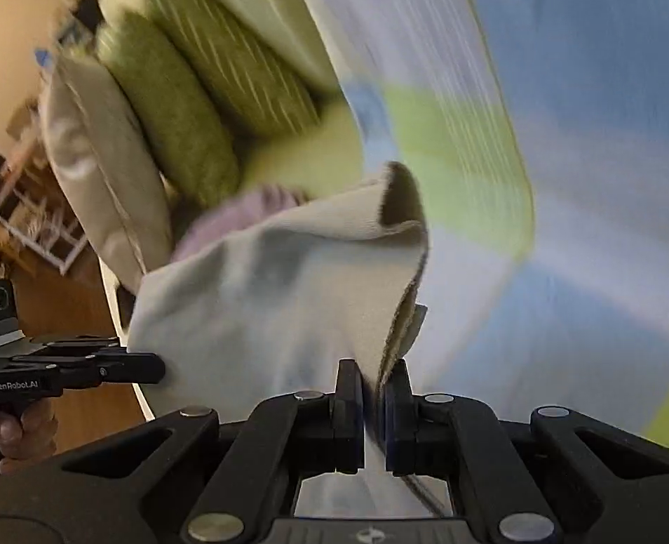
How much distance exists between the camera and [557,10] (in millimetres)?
256

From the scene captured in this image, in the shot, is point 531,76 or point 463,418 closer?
point 463,418

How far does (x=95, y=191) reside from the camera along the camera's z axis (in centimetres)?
75.8

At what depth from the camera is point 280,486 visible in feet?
0.244

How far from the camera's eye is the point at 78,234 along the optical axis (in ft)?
10.004

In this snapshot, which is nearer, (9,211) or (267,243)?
(267,243)

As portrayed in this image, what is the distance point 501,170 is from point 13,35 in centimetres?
473.5

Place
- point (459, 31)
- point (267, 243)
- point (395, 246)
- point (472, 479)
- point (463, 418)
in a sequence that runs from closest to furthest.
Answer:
point (472, 479), point (463, 418), point (395, 246), point (267, 243), point (459, 31)

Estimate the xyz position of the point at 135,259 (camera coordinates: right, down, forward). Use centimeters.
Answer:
(-32.8, -1.9, 82.5)

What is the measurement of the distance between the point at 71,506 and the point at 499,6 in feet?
1.075

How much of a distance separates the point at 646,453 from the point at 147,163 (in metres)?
0.848

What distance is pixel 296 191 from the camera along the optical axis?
0.751 m

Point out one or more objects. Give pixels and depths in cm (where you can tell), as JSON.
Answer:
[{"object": "crumpled lilac garment", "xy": [252, 212]}, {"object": "plain cream cushion", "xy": [97, 159], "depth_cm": 73.4}]

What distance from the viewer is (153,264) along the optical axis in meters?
0.831

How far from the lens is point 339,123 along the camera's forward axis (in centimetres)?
79.2

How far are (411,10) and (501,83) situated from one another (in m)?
0.087

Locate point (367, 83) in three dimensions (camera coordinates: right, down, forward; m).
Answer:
(0.032, -0.188, 0.502)

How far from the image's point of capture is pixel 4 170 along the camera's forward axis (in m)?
3.177
